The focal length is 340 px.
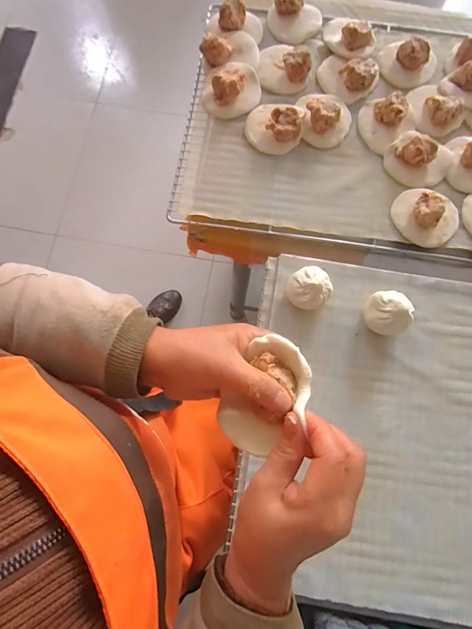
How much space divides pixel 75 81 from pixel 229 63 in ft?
4.339

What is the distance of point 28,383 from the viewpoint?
205 mm

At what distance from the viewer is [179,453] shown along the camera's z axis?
1.581 feet

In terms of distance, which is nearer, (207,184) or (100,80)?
(207,184)

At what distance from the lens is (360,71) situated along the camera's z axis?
1.686ft

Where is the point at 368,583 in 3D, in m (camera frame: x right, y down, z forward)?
(0.147, 0.299, 0.379)

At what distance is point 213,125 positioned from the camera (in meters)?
0.532

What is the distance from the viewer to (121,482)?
20.5 cm

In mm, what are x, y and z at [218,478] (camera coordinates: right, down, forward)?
(-25, 228, 473)

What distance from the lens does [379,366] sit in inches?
17.00

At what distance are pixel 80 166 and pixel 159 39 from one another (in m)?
0.673

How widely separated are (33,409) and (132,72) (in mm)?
1775

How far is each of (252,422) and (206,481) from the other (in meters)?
0.254

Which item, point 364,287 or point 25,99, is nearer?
point 364,287

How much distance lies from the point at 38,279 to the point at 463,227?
53.2 centimetres

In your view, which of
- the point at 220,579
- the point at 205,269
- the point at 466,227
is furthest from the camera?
the point at 205,269

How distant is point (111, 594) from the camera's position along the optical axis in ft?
0.551

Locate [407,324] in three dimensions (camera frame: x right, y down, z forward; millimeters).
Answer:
(206, 12, 409)

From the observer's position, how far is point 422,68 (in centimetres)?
53.8

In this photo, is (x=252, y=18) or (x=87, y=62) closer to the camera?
(x=252, y=18)

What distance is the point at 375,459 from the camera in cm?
41.0

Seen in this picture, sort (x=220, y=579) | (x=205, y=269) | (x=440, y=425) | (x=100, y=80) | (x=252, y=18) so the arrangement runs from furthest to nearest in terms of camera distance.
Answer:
(x=100, y=80) → (x=205, y=269) → (x=252, y=18) → (x=440, y=425) → (x=220, y=579)

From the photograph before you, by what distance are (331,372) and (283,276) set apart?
0.452 ft
